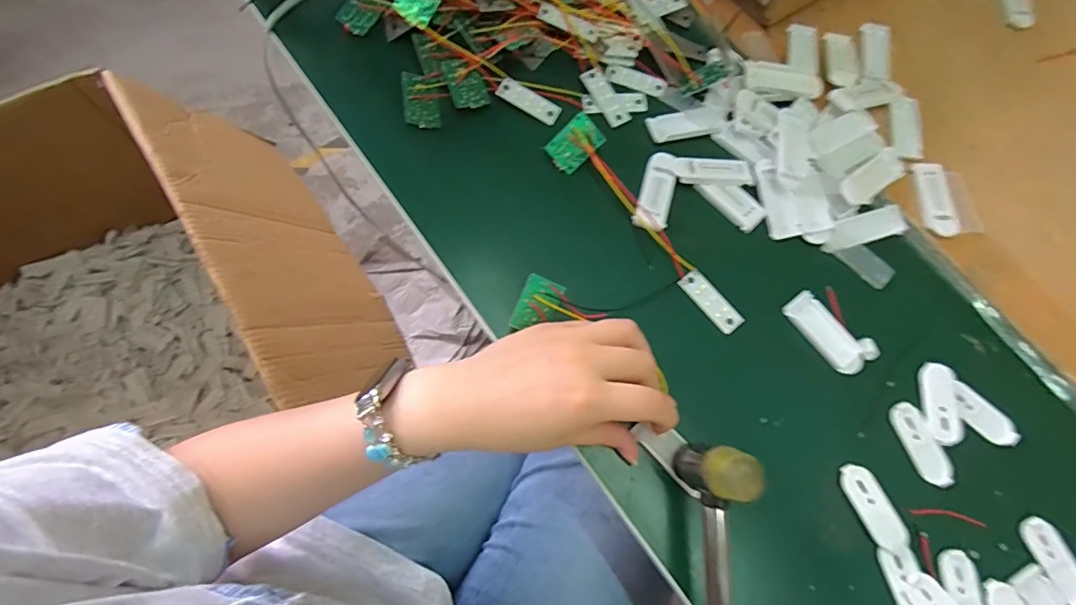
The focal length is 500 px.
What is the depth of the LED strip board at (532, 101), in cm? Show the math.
Opposite edges: (499, 84), (557, 118)
Real size ≈ 4.9 cm
Apparent size = √((557 - 499)² + (118 - 84)²) = 67 px
Distance from the camera = focal length × real size / apparent size = 500 × 4.9 / 67 = 36.6 cm
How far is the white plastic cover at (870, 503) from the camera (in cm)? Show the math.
Opposite edges: (846, 464), (901, 553)
Real size ≈ 6.3 cm
Apparent size = √((901 - 846)² + (553 - 464)²) = 105 px
Distance from the camera = focal length × real size / apparent size = 500 × 6.3 / 105 = 30.0 cm
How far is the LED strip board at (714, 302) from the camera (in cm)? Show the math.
Opposite edges: (685, 274), (736, 329)
Real size ≈ 5.0 cm
Apparent size = √((736 - 685)² + (329 - 274)²) = 75 px
Distance from the camera = focal length × real size / apparent size = 500 × 5.0 / 75 = 33.3 cm
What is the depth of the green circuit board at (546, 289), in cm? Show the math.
Opposite edges: (536, 274), (510, 332)
Real size ≈ 4.1 cm
Apparent size = √((536 - 510)² + (332 - 274)²) = 64 px
Distance from the camera = focal length × real size / apparent size = 500 × 4.1 / 64 = 32.0 cm
